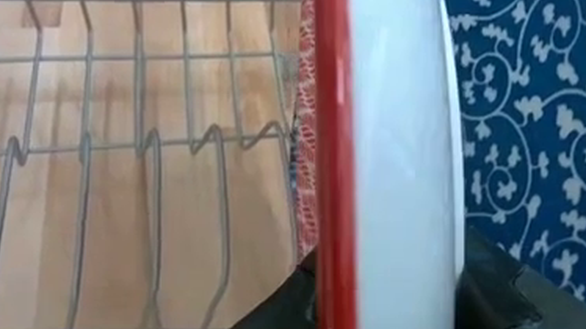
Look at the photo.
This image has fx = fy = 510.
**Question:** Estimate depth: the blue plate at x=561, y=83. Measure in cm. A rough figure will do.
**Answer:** 13 centimeters

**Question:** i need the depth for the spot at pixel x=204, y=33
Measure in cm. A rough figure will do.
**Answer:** 35 centimeters

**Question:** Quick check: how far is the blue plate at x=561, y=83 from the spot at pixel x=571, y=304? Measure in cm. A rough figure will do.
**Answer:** 9 centimeters

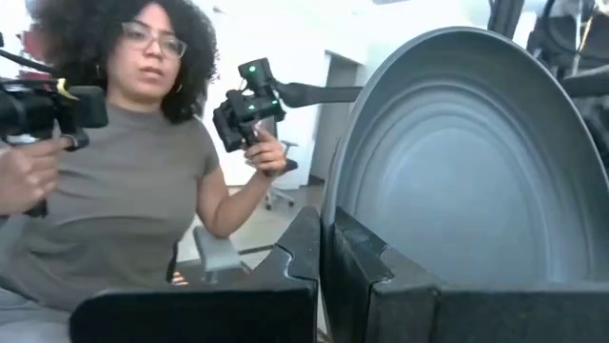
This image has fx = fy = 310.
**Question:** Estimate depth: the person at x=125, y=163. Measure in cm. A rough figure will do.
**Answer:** 55 centimeters

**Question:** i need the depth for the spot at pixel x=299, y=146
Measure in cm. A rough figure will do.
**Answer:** 407 centimeters

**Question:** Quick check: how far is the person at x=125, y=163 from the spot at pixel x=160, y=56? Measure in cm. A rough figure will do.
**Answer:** 20 centimeters

